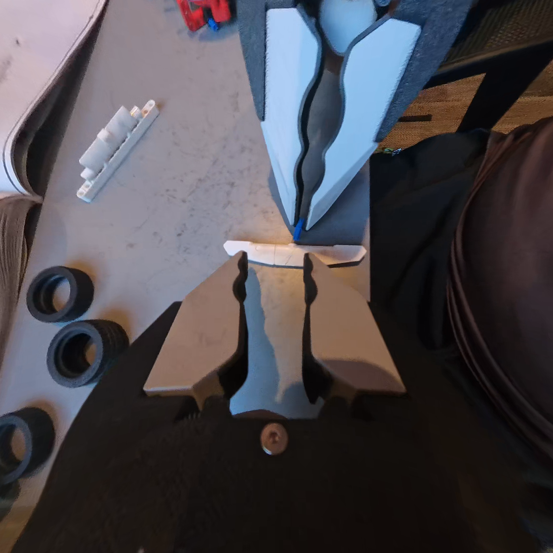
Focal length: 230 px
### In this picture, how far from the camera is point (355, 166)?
About 125 millimetres from the camera.

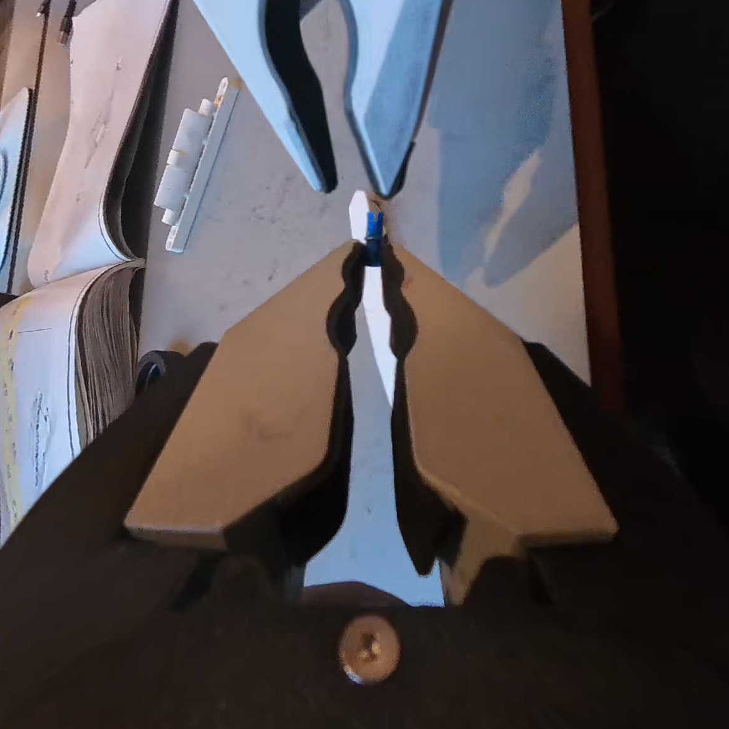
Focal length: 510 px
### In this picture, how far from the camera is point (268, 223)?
About 243 millimetres from the camera.

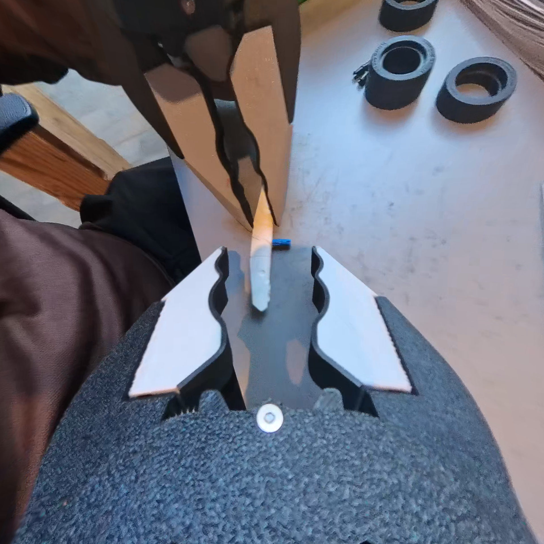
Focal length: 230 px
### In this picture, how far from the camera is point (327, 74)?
About 199 millimetres from the camera.

